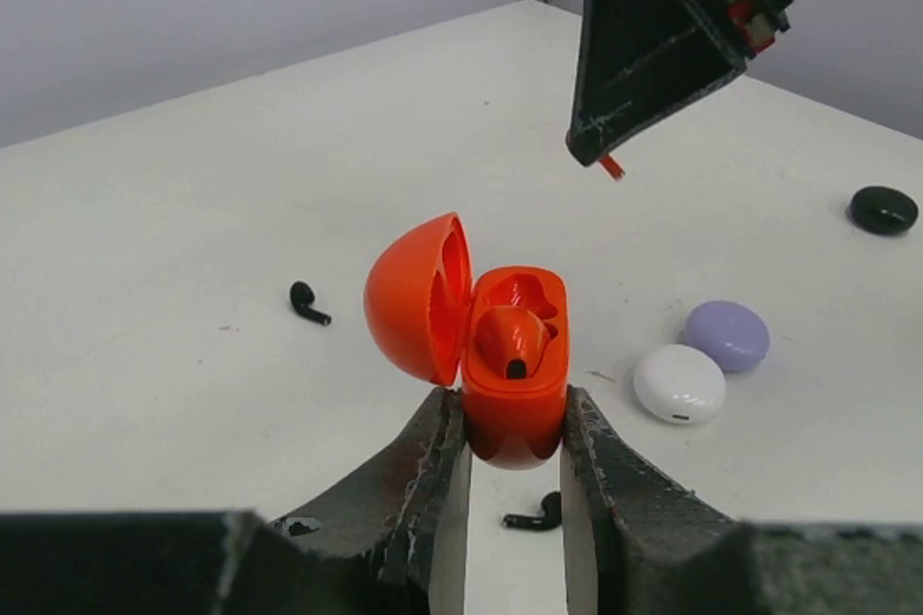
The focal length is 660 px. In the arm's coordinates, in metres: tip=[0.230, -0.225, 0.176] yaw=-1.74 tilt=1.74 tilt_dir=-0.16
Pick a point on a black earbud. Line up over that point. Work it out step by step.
Black earbud: pixel (301, 296)
Where the gripper would land: (517, 403)
Error right in the image ~ -0.119 m
Error up in the image ~ 0.203 m
Image right, in the arm's axes = (cos(yaw), sin(yaw)) = (cos(-1.74), sin(-1.74)) = (-0.168, -0.986)
Image up, in the arm's axes = (-sin(yaw), cos(yaw)) = (0.986, -0.168)
Move = error right * image right + error up * image up = -0.119 * (-0.168, -0.986) + 0.203 * (0.986, -0.168) = (0.220, 0.083) m
Goal = tip + move = (0.230, -0.225) + (0.220, 0.083) = (0.450, -0.142) m
Distance to move = sqrt(0.220**2 + 0.083**2) = 0.235 m
Lined up before the move (within 0.02 m)? 0.235 >= 0.02, so no
